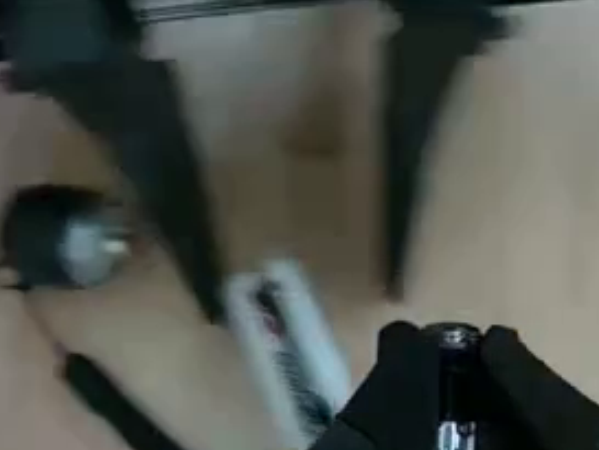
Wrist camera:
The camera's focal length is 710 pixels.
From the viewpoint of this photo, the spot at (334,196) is 0.22 m away.
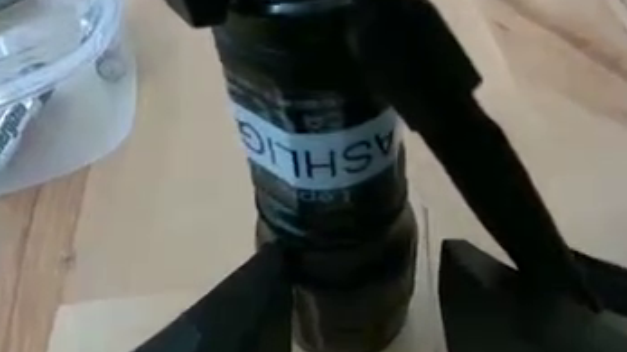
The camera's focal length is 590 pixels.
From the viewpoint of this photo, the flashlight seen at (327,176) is 0.09 m away.
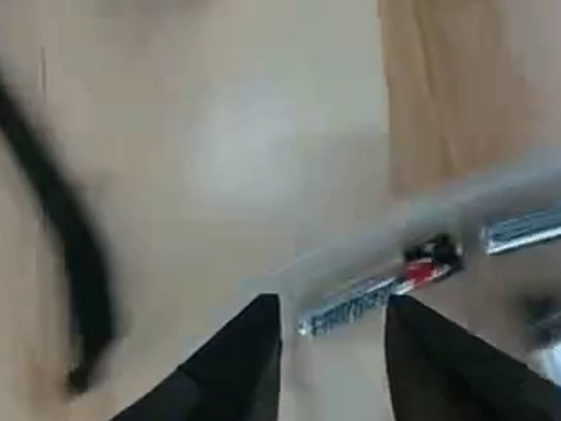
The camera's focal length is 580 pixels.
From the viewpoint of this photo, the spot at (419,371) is 0.09 m away.
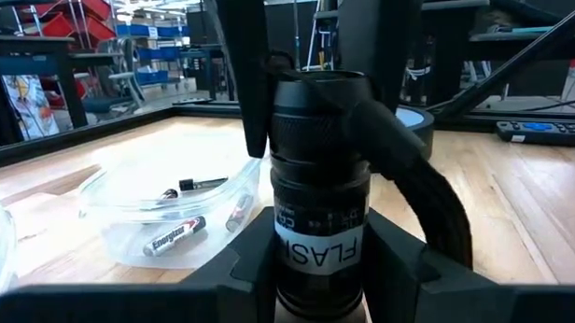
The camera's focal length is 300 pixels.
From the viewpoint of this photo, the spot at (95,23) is 3.17 m away.
